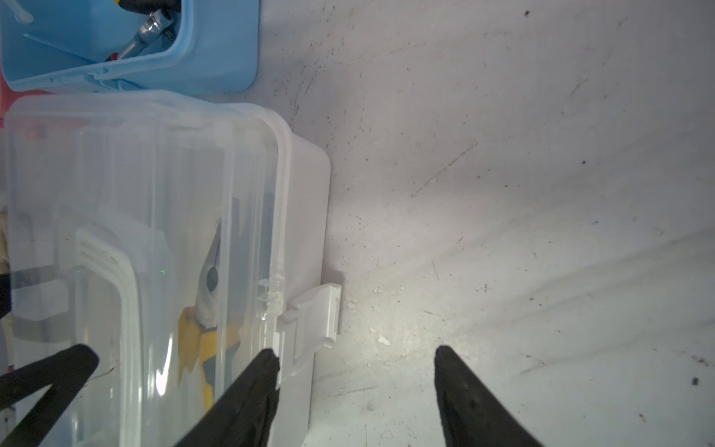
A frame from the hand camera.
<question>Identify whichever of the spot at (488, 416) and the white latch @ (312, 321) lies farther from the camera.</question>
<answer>the white latch @ (312, 321)</answer>
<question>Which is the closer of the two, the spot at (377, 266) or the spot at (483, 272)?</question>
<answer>the spot at (483, 272)</answer>
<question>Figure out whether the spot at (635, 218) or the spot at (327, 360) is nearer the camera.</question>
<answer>the spot at (635, 218)</answer>
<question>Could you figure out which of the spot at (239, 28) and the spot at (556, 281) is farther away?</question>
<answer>the spot at (239, 28)</answer>
